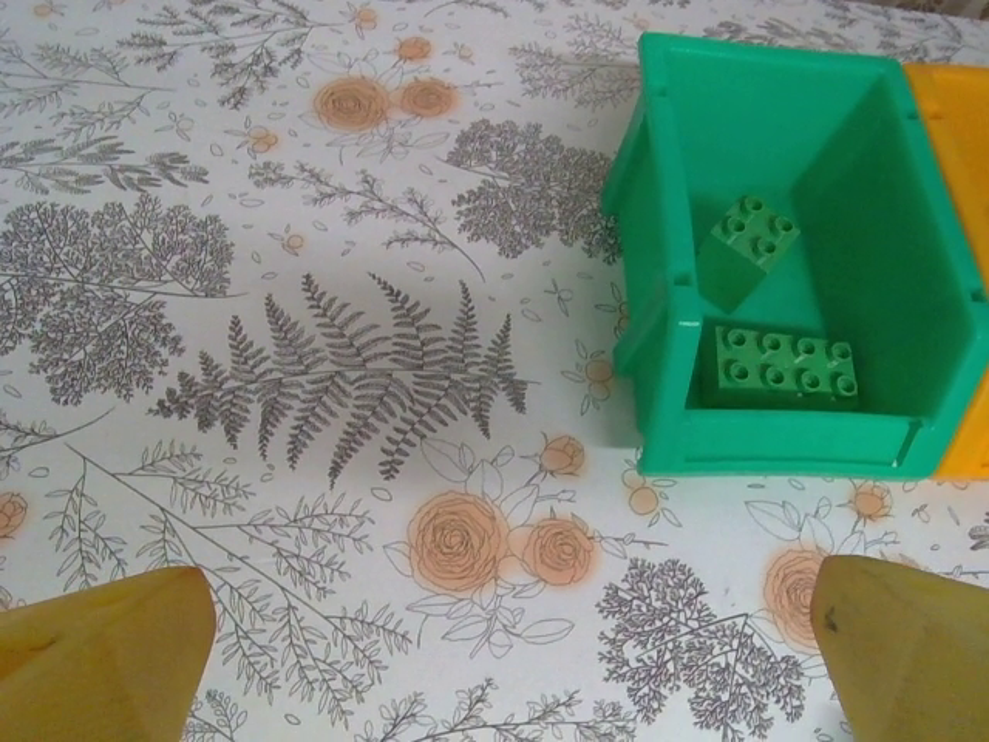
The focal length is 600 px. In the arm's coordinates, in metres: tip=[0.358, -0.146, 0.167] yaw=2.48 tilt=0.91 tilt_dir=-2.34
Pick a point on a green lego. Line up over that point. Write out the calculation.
Green lego: at (757, 370)
Where the gripper would land: (455, 635)
Gap right in the picture ≈ 0.128 m
Gap up in the picture ≈ 0.103 m
Picture right, in the arm's axes = (cos(yaw), sin(yaw)) = (cos(2.48), sin(2.48)) = (-0.789, 0.614)
Picture up, in the arm's axes = (-sin(yaw), cos(yaw)) = (-0.614, -0.789)
Move = gap right · picture right + gap up · picture up = 0.128 · (-0.789, 0.614) + 0.103 · (-0.614, -0.789) = (-0.164, -0.003) m
Goal = tip + move = (0.358, -0.146) + (-0.164, -0.003) = (0.194, -0.149) m
Distance to move = √((-0.164)² + (-0.003)²) = 0.164 m
Lined up already (within 0.02 m)? 0.164 ≥ 0.02, so no
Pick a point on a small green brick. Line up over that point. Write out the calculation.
Small green brick: at (750, 240)
Where the gripper would land: (455, 635)
Gap right in the picture ≈ 0.123 m
Gap up in the picture ≈ 0.156 m
Picture right, in the arm's axes = (cos(yaw), sin(yaw)) = (cos(2.48), sin(2.48)) = (-0.789, 0.614)
Picture up, in the arm's axes = (-sin(yaw), cos(yaw)) = (-0.614, -0.789)
Move = gap right · picture right + gap up · picture up = 0.123 · (-0.789, 0.614) + 0.156 · (-0.614, -0.789) = (-0.193, -0.048) m
Goal = tip + move = (0.358, -0.146) + (-0.193, -0.048) = (0.165, -0.194) m
Distance to move = √((-0.193)² + (-0.048)²) = 0.199 m
Lined up already (within 0.02 m)? 0.199 ≥ 0.02, so no
